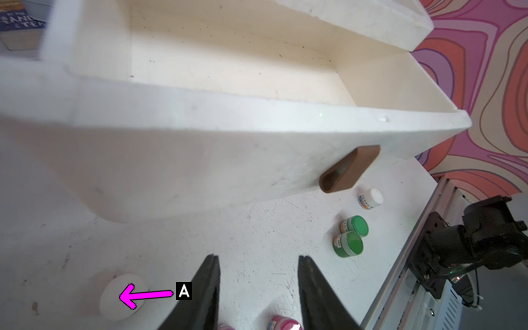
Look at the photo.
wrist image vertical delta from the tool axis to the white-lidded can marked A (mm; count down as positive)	109
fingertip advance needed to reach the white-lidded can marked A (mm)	45
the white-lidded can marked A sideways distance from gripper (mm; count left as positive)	142
